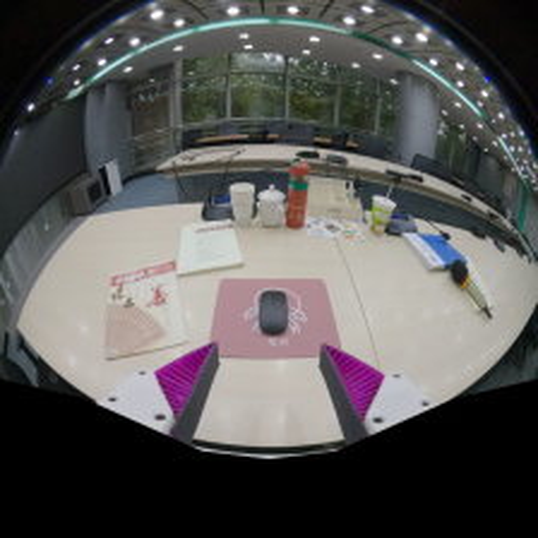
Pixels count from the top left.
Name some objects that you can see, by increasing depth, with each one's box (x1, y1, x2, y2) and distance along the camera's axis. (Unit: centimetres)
- red mouse pad: [211, 279, 341, 358], 41.6 cm
- black computer mouse: [259, 291, 288, 336], 42.6 cm
- magazine with fan: [106, 262, 187, 358], 43.1 cm
- blue book: [401, 233, 468, 269], 60.8 cm
- red bottle: [286, 163, 310, 228], 60.9 cm
- white paper booklet: [178, 221, 243, 274], 60.9 cm
- white paper cup: [228, 183, 255, 202], 61.6 cm
- green and white cup: [370, 195, 396, 233], 62.6 cm
- white paper cup: [231, 195, 255, 207], 63.6 cm
- white lidded teacup: [257, 185, 286, 228], 63.7 cm
- white paper cup: [233, 204, 252, 228], 67.0 cm
- sticker sheet: [305, 216, 365, 240], 73.0 cm
- beige box: [307, 180, 363, 221], 79.0 cm

